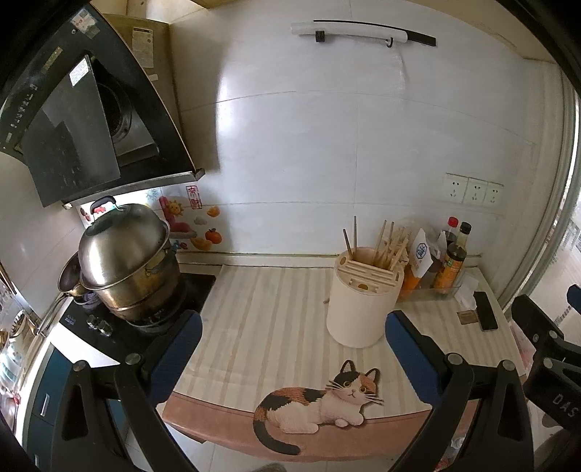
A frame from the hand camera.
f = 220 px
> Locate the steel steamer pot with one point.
126,262
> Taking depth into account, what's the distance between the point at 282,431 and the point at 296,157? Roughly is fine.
63 centimetres
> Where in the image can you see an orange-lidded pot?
I can't tell, because I don't see any orange-lidded pot.
